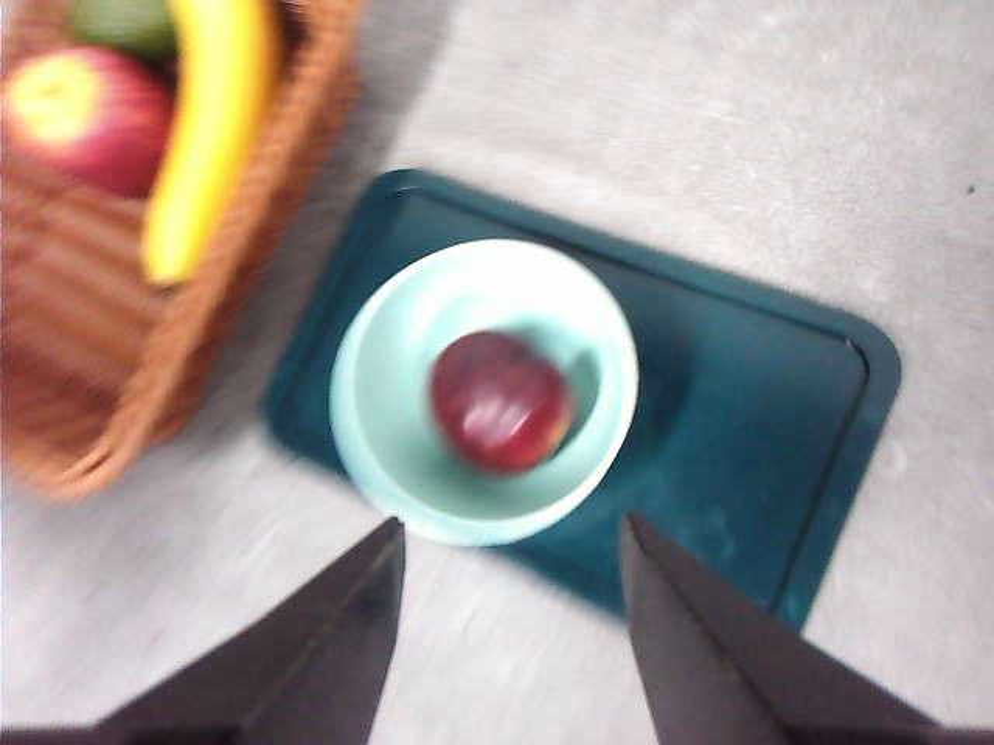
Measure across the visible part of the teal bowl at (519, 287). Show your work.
Actual size ≈ 12.1 cm
Edge pixels: (360, 311), (607, 467)
Size in the image = √((607 - 360)² + (467 - 311)²) = 292 px
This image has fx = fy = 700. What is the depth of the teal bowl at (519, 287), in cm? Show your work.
Distance from the camera = focal length · actual size / size in the image = 700 · 12.1 / 292 = 29.0 cm
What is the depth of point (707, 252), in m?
0.328
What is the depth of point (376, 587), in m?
0.101
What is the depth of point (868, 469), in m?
0.294
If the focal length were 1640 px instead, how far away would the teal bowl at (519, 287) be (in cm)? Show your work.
Distance from the camera = focal length · actual size / size in the image = 1640 · 12.1 / 292 = 68.0 cm
